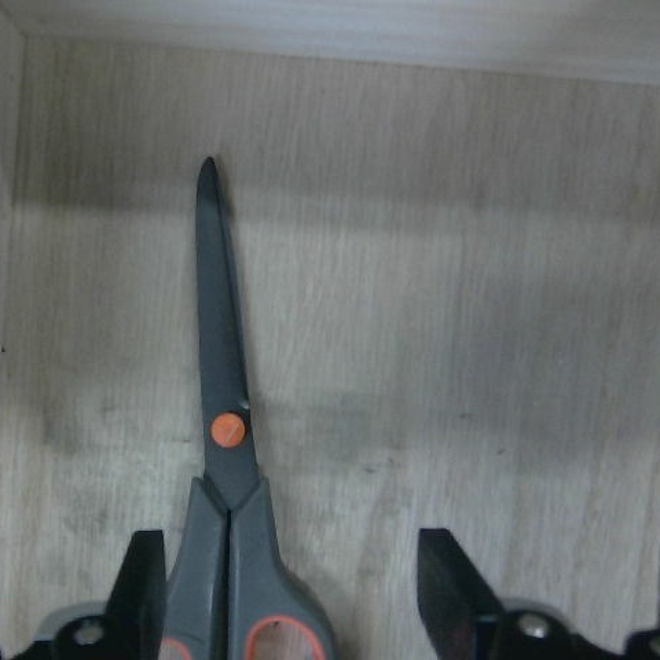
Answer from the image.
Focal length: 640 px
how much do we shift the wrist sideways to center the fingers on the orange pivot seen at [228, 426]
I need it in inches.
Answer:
0.6 in left
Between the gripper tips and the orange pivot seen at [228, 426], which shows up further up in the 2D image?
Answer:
the orange pivot seen at [228, 426]
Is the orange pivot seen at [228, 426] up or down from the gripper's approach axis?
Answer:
up
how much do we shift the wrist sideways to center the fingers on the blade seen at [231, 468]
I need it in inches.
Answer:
0.6 in left
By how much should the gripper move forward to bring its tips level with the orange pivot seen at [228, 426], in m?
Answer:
0.029 m
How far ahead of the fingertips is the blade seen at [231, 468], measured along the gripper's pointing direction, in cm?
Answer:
2.9 cm
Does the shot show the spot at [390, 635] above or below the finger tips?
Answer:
below
